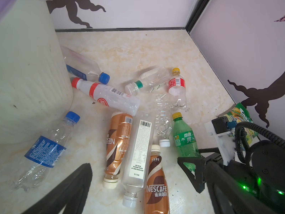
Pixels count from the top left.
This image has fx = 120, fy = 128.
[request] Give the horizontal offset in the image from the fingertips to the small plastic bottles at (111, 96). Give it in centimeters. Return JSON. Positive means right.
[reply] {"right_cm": -9.6}
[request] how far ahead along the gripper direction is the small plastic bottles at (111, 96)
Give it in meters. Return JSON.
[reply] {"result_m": 0.240}
